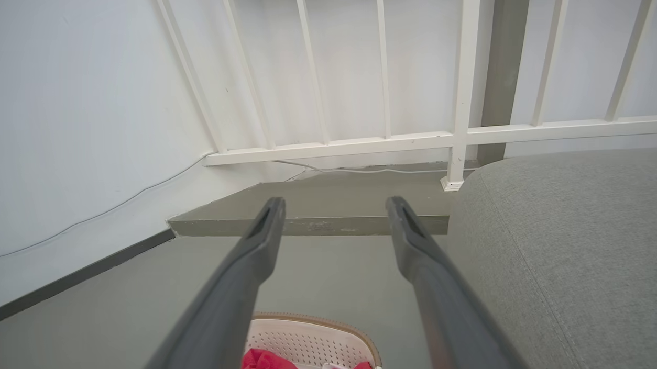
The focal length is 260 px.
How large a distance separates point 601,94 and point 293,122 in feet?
3.211

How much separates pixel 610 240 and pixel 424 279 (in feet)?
0.995

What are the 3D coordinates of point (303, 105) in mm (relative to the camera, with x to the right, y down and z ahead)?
(-97, -308, 996)

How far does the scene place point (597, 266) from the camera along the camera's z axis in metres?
0.227

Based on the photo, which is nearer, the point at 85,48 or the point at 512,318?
the point at 512,318

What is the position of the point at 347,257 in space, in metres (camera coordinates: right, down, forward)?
(0.054, 0.207, 0.730)

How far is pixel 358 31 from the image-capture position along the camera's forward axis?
32.99 inches

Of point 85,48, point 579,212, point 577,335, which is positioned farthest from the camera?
point 85,48

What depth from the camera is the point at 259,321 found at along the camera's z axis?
1.514 ft

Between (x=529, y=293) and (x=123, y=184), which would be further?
(x=123, y=184)

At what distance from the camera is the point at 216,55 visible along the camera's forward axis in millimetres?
824

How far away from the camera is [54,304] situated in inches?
29.82

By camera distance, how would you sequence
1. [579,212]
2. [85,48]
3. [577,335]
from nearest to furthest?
[577,335] → [579,212] → [85,48]

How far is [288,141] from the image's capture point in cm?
108.2

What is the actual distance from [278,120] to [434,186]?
0.633 m

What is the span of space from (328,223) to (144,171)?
63.3 cm

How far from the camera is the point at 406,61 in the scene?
86.2 cm

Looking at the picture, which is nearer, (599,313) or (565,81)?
(599,313)

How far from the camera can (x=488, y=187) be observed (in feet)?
1.296

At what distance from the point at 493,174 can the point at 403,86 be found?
23.49 inches

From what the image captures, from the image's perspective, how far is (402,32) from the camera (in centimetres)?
82.0

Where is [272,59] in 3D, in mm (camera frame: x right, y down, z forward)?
(-203, -455, 922)

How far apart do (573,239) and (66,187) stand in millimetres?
1138
